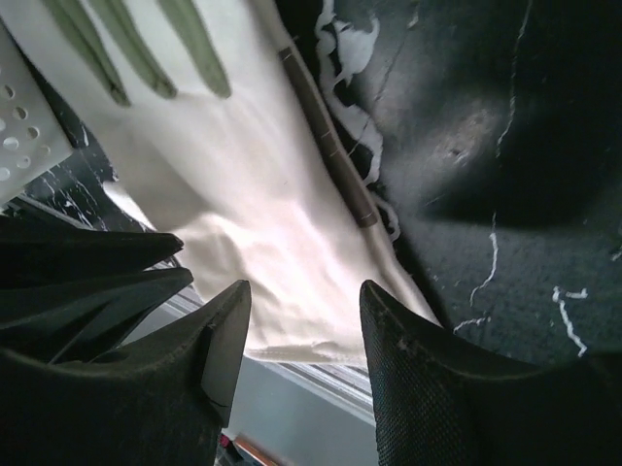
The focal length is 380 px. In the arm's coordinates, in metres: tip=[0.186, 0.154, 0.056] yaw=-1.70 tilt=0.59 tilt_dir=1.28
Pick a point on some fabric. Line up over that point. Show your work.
Fabric: pixel (225, 174)
Where the gripper would land: (339, 246)
Offset right in the image: about -0.059 m
Offset up in the image: about 0.017 m
Image right, in the arm's axes = (cos(yaw), sin(yaw)) = (cos(-1.70), sin(-1.70)) = (-0.129, -0.992)
Image up, in the arm's axes = (-sin(yaw), cos(yaw)) = (0.992, -0.129)
Move = offset right * image right + offset up * image up = -0.059 * (-0.129, -0.992) + 0.017 * (0.992, -0.129) = (0.024, 0.056) m
Goal = tip + move = (0.186, 0.154) + (0.024, 0.056) = (0.210, 0.210) m
Distance to move = sqrt(0.024^2 + 0.056^2) = 0.061 m
Lined up to begin with (within 0.02 m)? 0.061 >= 0.02, so no
